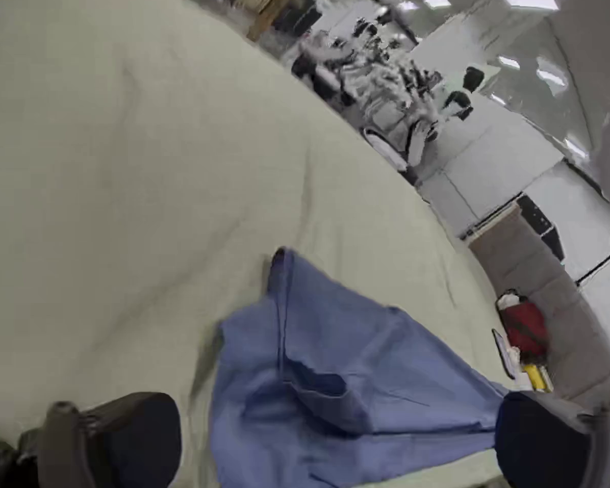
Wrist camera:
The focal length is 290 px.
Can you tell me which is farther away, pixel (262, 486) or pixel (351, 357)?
Pixel (351, 357)
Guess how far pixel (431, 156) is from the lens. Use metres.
3.51m
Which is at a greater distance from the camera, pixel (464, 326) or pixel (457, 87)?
Pixel (457, 87)
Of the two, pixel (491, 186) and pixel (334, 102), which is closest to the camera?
Pixel (491, 186)
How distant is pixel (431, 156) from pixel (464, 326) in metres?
3.53m
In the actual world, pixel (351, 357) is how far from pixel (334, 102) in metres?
4.71m
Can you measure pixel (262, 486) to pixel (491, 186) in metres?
3.35m
